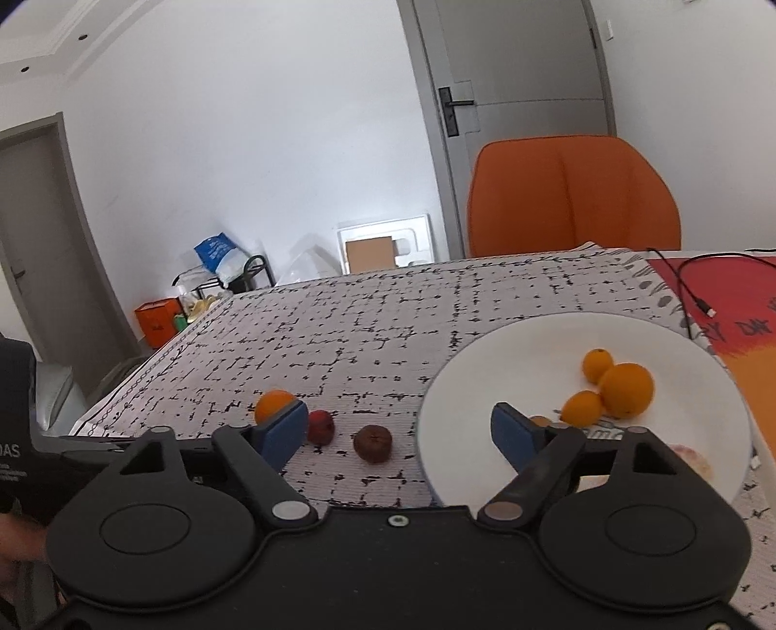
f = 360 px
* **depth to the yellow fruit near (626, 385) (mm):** 189
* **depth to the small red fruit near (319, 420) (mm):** 249
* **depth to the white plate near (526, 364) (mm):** 256
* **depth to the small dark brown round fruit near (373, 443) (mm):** 223
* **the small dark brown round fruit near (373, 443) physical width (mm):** 25
